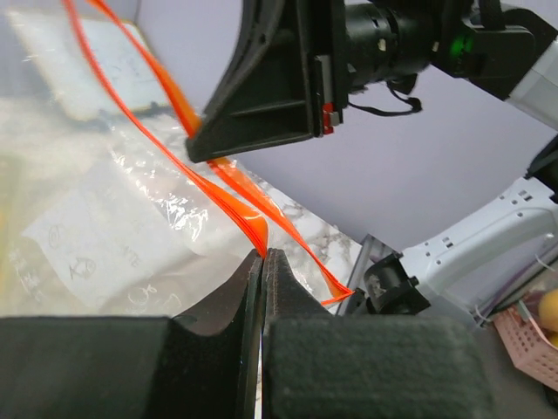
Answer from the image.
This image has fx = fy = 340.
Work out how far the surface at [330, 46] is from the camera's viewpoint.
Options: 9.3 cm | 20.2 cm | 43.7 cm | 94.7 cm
20.2 cm
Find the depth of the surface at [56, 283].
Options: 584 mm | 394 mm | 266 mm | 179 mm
394 mm
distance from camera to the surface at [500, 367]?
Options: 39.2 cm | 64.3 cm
64.3 cm
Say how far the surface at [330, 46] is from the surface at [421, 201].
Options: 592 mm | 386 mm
592 mm
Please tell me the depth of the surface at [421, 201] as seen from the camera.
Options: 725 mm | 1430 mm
725 mm
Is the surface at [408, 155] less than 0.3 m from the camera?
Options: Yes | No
No
